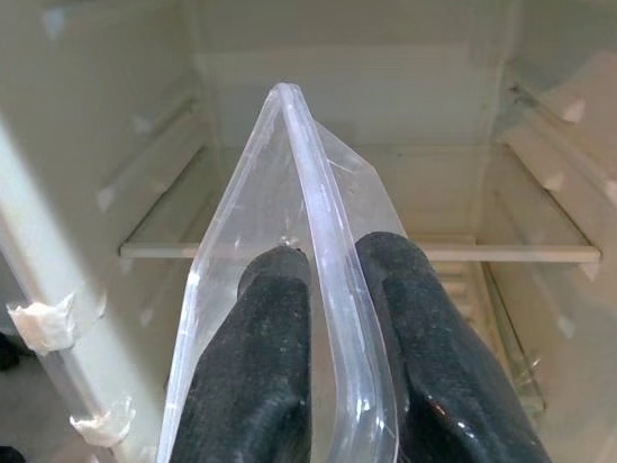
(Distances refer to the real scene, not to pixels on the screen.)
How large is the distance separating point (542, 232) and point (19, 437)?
3.465 feet

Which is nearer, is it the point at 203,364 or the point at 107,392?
the point at 203,364

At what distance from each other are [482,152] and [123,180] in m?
0.41

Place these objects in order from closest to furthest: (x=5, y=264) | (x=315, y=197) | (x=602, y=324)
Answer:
(x=315, y=197)
(x=5, y=264)
(x=602, y=324)

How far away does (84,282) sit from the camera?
0.33 metres

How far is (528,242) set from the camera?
48.4 centimetres

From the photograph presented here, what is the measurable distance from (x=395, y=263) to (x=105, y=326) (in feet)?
1.09

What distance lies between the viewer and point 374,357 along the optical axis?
67mm

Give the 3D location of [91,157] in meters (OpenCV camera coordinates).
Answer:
(-0.157, -0.053, 0.328)

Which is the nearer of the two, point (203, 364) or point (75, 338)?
point (203, 364)

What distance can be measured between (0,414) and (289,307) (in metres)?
1.20

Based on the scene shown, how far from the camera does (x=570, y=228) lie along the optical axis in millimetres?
402

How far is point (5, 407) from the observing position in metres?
1.00

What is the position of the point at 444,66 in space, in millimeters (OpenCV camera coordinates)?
(150, -181, 508)

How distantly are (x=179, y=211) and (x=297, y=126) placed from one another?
1.224 feet

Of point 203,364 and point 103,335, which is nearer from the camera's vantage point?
point 203,364

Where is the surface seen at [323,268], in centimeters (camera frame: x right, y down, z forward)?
(0.3, 0.7, 8.6)

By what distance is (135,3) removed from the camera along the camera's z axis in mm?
383

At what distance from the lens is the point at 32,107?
26.9cm

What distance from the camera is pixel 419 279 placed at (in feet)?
0.24

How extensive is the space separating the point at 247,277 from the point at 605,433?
1.275 ft

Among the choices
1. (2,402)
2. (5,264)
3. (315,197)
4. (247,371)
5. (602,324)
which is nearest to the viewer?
(247,371)

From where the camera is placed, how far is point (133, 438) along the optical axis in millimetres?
404
